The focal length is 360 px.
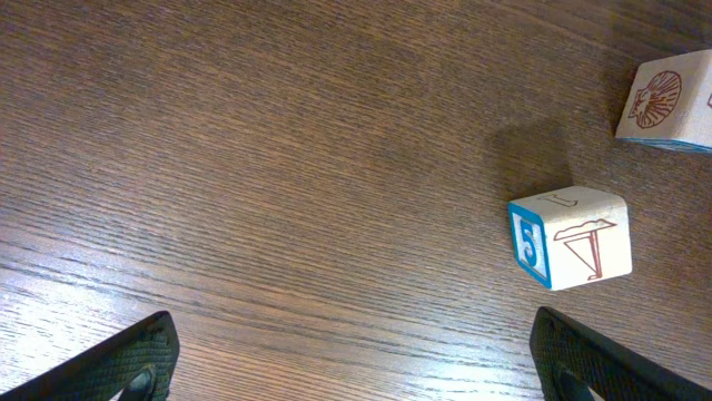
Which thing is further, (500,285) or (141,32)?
(500,285)

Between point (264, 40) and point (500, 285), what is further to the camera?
point (500, 285)

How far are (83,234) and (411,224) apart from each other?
0.14m

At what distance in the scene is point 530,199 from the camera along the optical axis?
0.15 metres

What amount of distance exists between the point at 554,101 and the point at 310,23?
10.5cm

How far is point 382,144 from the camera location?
152 millimetres

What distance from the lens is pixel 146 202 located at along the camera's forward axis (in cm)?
15.5

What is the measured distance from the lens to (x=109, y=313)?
6.46 inches

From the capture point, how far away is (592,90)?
0.15m

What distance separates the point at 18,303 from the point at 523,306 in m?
0.23

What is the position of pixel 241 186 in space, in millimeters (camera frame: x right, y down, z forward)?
(-49, -6, 154)

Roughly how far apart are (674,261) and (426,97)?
0.455 feet

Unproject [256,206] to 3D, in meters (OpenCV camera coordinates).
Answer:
(-0.044, 0.002, 0.156)

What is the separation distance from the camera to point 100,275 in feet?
0.53

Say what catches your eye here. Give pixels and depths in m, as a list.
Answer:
- bare desk (278, 167): 0.153 m
- blue-sided cube (570, 236): 0.129 m

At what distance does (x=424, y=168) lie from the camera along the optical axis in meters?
0.15

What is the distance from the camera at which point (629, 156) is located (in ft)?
0.51

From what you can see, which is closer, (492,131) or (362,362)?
(492,131)
